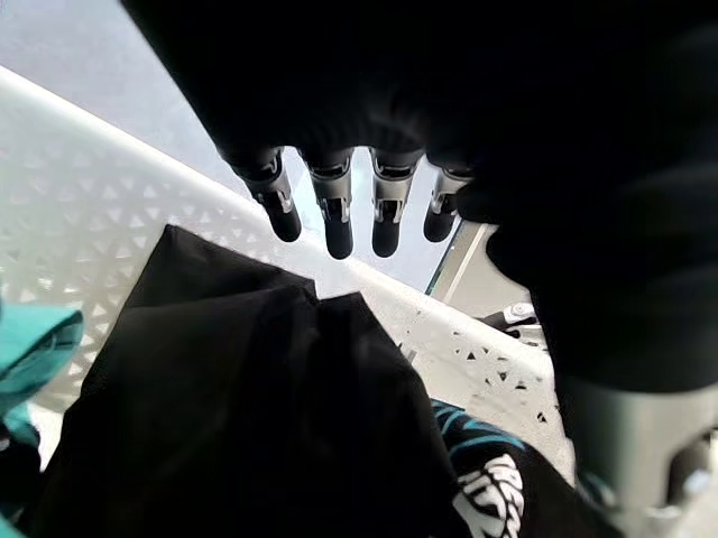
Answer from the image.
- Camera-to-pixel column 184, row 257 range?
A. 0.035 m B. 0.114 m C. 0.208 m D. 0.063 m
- C.
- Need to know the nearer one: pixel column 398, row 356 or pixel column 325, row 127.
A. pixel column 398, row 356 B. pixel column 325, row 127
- B.
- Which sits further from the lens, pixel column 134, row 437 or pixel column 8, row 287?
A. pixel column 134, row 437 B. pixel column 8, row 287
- B.
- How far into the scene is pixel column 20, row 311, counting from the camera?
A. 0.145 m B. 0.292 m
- A.
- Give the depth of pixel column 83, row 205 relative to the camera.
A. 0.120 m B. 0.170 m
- B.
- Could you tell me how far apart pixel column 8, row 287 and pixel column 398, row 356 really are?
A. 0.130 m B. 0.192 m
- B.
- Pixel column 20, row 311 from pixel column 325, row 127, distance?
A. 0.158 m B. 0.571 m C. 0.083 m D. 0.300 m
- A.
